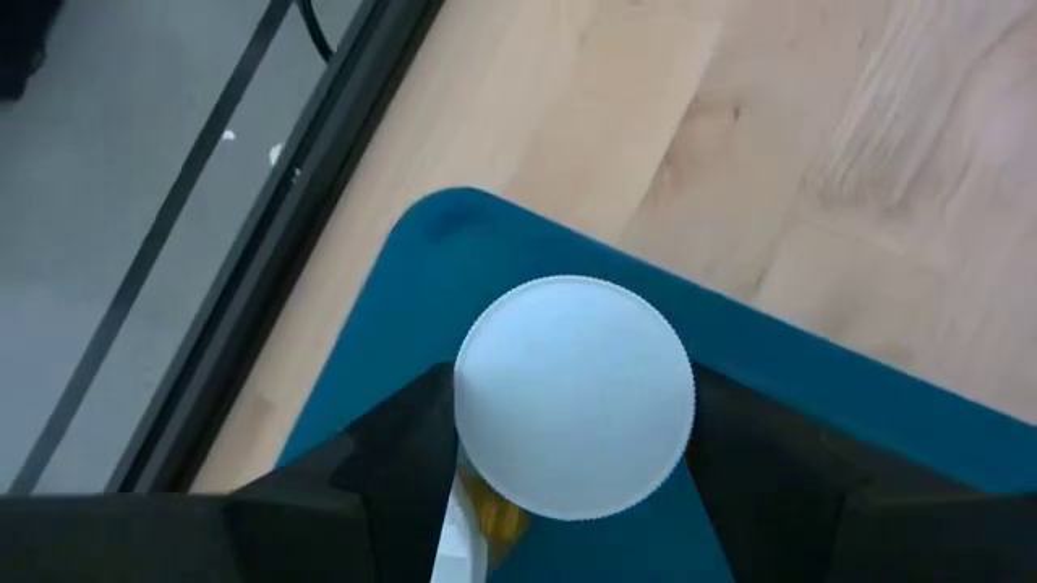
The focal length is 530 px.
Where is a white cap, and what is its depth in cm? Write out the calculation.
Position in the image: (574, 382)
Edge pixels: (575, 276), (575, 519)
Span in pixels = 519 - 276 = 243 px
Real span ≈ 4.4 cm
Depth = focal length · real span / span in pixels = 530 · 4.4 / 243 = 9.6 cm
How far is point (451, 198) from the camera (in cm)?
12.5
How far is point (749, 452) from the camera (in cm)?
7.8
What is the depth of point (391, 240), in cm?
12.8
